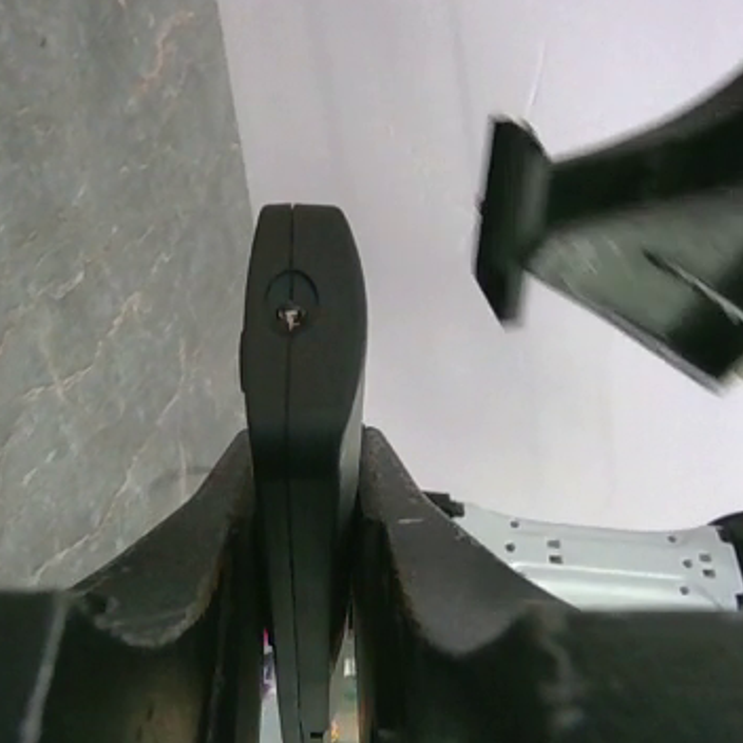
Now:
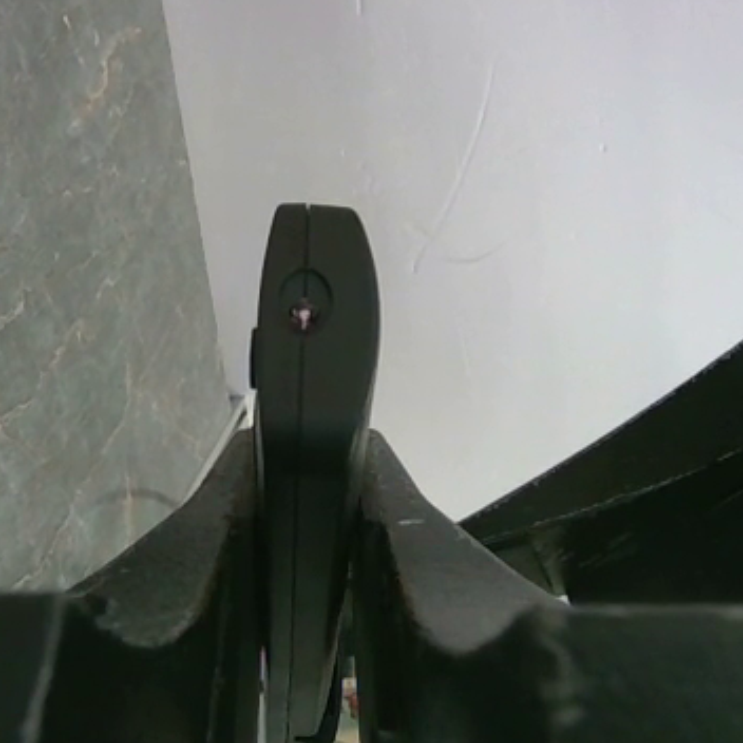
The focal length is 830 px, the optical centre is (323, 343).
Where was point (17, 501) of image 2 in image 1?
[78, 463]
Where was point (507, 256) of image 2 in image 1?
hidden
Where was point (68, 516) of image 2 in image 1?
[125, 481]
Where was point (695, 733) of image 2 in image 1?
on the gripper
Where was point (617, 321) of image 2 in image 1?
hidden
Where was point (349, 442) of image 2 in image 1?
on the gripper
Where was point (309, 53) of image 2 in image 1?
[359, 36]
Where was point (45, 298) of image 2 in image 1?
[103, 270]
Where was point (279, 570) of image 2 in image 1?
on the gripper
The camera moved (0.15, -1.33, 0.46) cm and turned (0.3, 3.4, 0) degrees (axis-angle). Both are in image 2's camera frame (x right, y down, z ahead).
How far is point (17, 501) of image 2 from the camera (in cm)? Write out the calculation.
Match in image 1: (78, 463)
Lens distortion: small
Without the rotation = (78, 463) rotated by (-0.3, -3.4, 0) degrees = (23, 470)
Shift in y = 470 - 501 = -31 px
Pixels from centre = 470 - 343 = 127 px
Depth = (focal length * move down - pixels from centre * move ahead) / shift = (830 * (-1.33) - 127 * 0.46) / (-31) = (-1103.9 - 58.42) / (-31) = -1162.32 / (-31) = 37.5 cm
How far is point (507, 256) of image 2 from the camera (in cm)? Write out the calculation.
Match in image 1: hidden, so can't triangulate
Depth ≈ 76.9 cm
